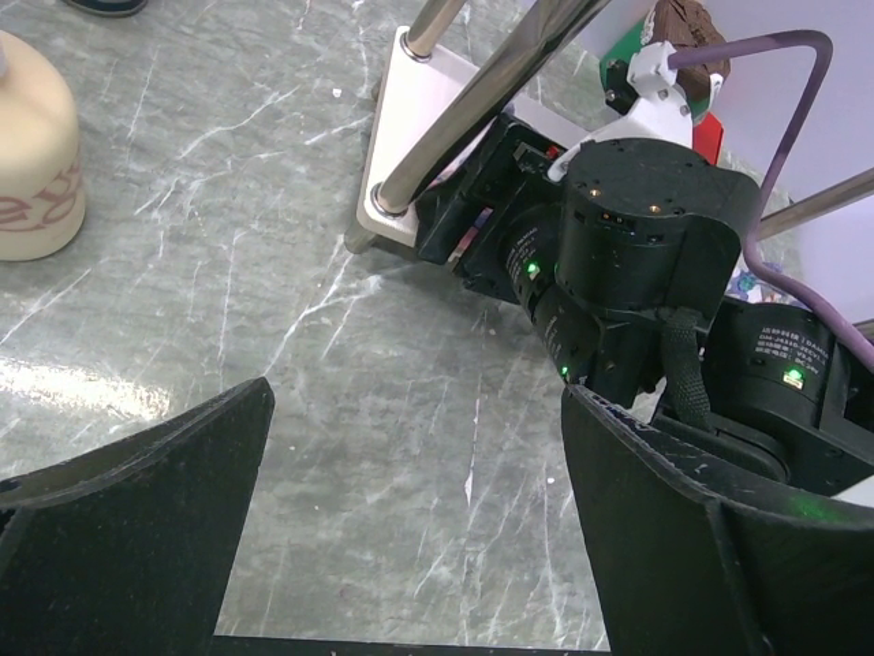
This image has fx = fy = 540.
Prompt: What's the distance from the claw tips to the bottle at (41, 171)? [millimeters]
Response: 226

